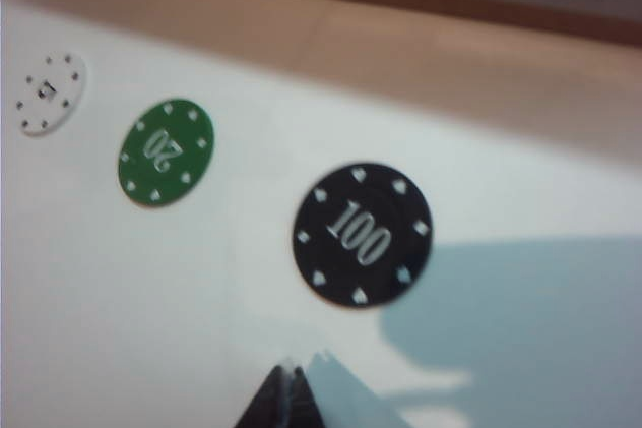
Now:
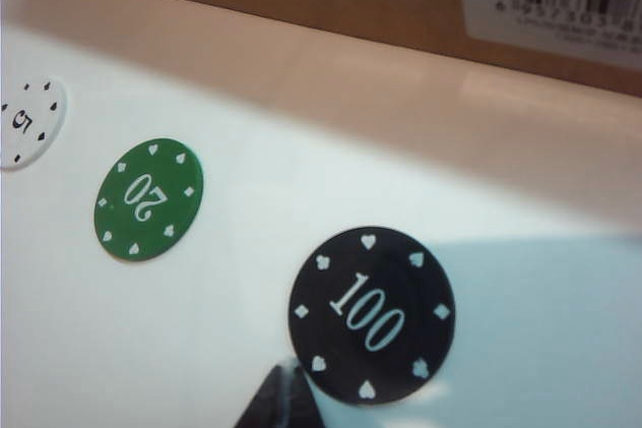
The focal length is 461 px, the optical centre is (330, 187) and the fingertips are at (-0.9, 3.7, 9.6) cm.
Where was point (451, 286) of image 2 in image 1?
[429, 206]
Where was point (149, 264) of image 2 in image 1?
[170, 207]
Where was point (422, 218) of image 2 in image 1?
[404, 152]
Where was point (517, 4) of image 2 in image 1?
out of view
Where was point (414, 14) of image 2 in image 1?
out of view
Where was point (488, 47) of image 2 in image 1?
[455, 0]
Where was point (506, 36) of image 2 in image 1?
out of view
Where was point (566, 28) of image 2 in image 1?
out of view
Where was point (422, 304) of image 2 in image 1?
[405, 223]
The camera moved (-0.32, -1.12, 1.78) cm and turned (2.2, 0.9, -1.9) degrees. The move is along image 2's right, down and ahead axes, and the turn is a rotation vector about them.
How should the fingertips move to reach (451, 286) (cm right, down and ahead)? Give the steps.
Same point in image 1: (429, 206)
Lens distortion: small
Corrected for the turn = (429, 206) rotated by (-2.2, -0.9, 1.9) degrees = (421, 227)
Parallax in y = 227 − 286 = -59 px
Pixels from centre = 227 − 187 = 40 px
Depth = (focal length × move down − pixels from centre × move ahead) / parallax = (461 × (-1.12) − 40 × 1.78) / (-59) = (-516.32 − 71.2) / (-59) = -587.52 / (-59) = 10.0 cm
Right of the camera = (x − centre x) × depth / focal length = (451 − 330) × 10.0 / 461 = 2.6 cm
Down from the camera = (y − centre y) × depth / focal length = (286 − 187) × 10.0 / 461 = 2.1 cm
Offset = (right, down, depth) − fingertips = (2.6, 2.1, 10.0) − (-0.9, 3.7, 9.6) = (3.5, -1.6, 0.4) cm
Between the fingers? maybe
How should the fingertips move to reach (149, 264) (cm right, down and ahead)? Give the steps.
Same point in image 1: (170, 207)
Lens distortion: small
Corrected for the turn = (170, 207) rotated by (-2.2, -0.9, 1.9) degrees = (161, 219)
Parallax in y = 219 − 264 = -45 px
Pixels from centre = 219 − 187 = 32 px
Depth = (focal length × move down − pixels from centre × move ahead) / parallax = (461 × (-1.12) − 32 × 1.78) / (-45) = (-516.32 − 56.96) / (-45) = -573.28 / (-45) = 12.7 cm
Right of the camera = (x − centre x) × depth / focal length = (149 − 330) × 12.7 / 461 = -5.0 cm
Down from the camera = (y − centre y) × depth / focal length = (264 − 187) × 12.7 / 461 = 2.1 cm
Offset = (right, down, depth) − fingertips = (-5.0, 2.1, 12.7) − (-0.9, 3.7, 9.6) = (-4.1, -1.6, 3.1) cm
Between the fingers? no
